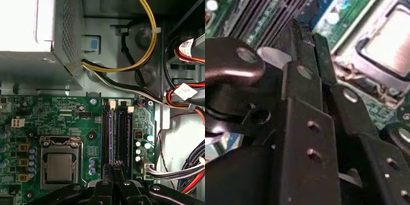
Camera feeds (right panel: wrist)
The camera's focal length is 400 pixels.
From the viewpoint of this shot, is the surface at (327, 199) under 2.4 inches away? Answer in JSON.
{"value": false}
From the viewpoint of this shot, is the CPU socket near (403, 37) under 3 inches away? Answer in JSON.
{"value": false}
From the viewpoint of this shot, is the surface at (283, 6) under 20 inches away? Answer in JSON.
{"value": true}
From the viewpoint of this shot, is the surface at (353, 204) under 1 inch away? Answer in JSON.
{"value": false}
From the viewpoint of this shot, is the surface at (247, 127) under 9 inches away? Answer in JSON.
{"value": true}
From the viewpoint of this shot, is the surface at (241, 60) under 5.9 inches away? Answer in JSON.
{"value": true}
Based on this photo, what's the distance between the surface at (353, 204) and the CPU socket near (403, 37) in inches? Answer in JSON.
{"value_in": 5}
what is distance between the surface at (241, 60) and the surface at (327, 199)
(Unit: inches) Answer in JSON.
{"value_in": 2}
